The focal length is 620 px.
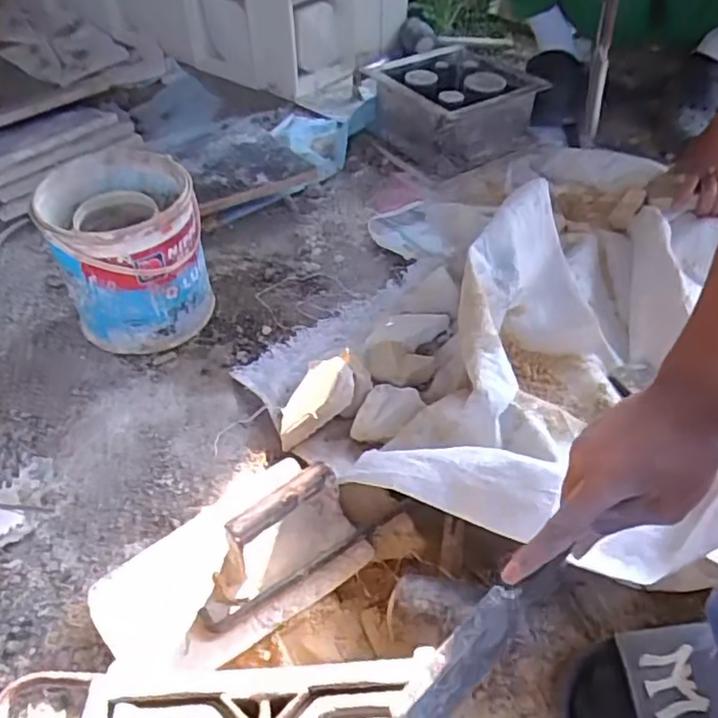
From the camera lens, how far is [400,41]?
1279 mm

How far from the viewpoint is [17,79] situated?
1.36 meters

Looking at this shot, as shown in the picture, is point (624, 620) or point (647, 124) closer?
point (624, 620)

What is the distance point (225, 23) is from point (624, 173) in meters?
0.78

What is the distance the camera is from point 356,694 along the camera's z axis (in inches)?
15.54

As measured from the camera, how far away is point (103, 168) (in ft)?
2.55

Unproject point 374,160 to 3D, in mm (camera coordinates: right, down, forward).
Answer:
(29, -363, 1131)

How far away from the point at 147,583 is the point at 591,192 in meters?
0.93

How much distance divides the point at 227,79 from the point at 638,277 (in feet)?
2.88

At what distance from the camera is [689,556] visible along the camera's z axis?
0.47m

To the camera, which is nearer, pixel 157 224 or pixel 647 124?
pixel 157 224

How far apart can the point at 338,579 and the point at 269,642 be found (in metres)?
0.08

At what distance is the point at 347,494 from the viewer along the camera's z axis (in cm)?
60.0

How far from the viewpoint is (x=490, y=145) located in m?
1.12

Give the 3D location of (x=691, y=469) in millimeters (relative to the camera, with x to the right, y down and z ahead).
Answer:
(204, 68, 377)

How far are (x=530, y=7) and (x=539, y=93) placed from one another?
257 millimetres

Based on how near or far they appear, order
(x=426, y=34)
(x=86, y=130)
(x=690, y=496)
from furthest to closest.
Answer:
1. (x=426, y=34)
2. (x=86, y=130)
3. (x=690, y=496)

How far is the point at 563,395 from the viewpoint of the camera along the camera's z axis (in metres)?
0.75

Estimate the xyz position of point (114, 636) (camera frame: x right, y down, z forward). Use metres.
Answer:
(-0.202, 0.230, 0.507)

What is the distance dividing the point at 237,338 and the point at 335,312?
0.441 ft

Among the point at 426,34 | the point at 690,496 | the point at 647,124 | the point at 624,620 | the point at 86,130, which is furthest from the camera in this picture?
the point at 426,34

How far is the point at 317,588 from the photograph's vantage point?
0.54m

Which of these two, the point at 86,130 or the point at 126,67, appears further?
the point at 126,67
